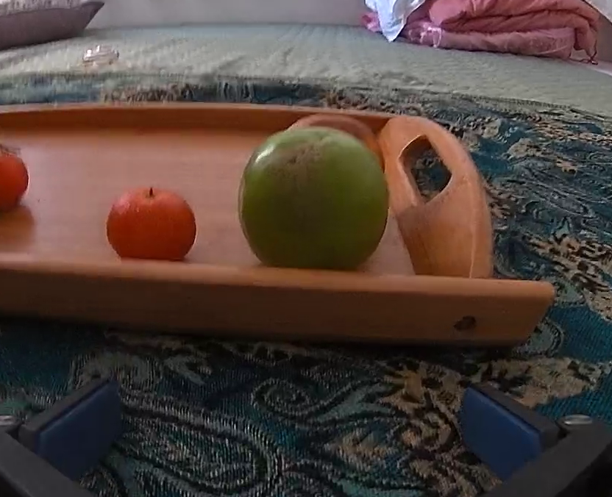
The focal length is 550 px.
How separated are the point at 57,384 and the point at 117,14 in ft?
5.68

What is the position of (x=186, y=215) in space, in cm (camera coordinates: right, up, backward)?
(-4.6, 1.3, -20.9)

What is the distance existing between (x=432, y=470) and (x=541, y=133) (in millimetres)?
453

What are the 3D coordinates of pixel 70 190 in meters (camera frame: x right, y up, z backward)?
(-0.132, 0.033, -0.287)

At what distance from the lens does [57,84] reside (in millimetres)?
608

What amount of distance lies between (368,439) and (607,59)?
1.68 metres

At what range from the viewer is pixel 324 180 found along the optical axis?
0.615ft

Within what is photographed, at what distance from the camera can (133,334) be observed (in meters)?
0.18

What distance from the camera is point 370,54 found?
98.4 cm

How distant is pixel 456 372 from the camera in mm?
176

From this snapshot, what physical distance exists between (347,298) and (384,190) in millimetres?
46

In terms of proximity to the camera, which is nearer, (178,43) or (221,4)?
(178,43)

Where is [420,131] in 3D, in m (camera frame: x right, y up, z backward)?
(0.070, 0.072, -0.326)

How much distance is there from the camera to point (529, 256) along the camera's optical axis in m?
0.25

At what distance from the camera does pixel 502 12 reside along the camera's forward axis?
1.19 meters

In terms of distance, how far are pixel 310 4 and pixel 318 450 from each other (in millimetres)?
1658

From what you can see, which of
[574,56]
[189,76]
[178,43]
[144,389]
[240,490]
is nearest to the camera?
[240,490]

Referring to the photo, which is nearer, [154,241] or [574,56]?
[154,241]

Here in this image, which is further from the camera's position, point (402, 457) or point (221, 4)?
point (221, 4)

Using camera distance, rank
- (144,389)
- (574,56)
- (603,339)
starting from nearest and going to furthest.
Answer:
1. (144,389)
2. (603,339)
3. (574,56)

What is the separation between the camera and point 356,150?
0.20 metres

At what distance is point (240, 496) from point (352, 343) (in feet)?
0.25

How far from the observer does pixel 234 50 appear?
95.7 centimetres
